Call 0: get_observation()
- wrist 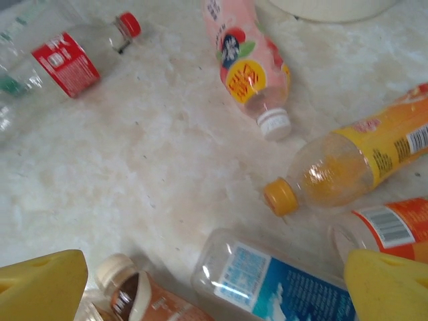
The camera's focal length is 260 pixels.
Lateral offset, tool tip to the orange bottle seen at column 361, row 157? 0.119m right
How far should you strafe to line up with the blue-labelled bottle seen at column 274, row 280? 0.041m right
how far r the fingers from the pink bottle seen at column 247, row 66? 0.210m
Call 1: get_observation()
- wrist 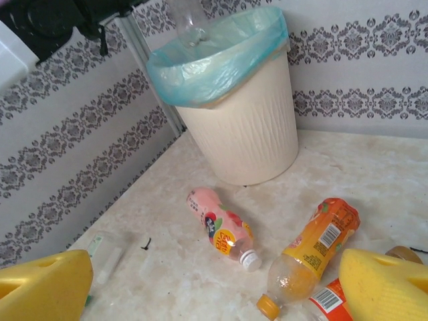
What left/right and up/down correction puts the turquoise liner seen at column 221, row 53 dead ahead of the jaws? 0.011m right, 0.049m up
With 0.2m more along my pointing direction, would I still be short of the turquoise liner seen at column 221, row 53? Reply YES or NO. YES
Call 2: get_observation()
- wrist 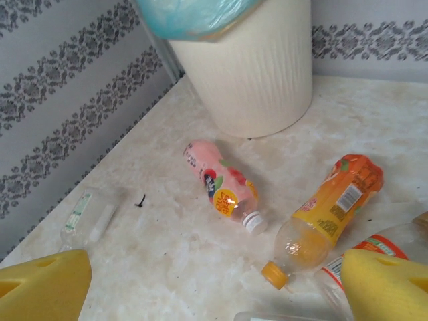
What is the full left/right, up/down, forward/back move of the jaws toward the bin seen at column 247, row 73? 0.053m right, 0.021m up, 0.355m forward
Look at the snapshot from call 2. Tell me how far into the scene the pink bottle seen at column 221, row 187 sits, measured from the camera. 0.394m
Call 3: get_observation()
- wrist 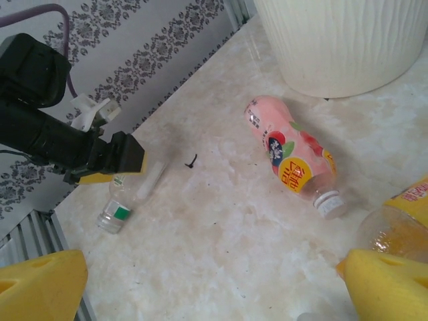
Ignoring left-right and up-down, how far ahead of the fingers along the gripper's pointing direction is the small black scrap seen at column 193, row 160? 0.359m
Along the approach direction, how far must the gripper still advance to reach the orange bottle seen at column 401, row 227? 0.116m
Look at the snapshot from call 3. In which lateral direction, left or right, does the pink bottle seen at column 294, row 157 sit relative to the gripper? right
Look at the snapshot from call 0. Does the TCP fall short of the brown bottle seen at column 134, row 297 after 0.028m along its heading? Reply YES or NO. YES
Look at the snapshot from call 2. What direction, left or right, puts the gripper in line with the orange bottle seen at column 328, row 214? right
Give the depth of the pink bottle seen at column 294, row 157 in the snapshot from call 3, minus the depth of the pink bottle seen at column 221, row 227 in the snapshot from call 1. -0.135m
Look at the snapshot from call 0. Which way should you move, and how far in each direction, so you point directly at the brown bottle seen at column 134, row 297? 0.062m left, 0.107m down
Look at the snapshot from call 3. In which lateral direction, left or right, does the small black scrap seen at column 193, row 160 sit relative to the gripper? left
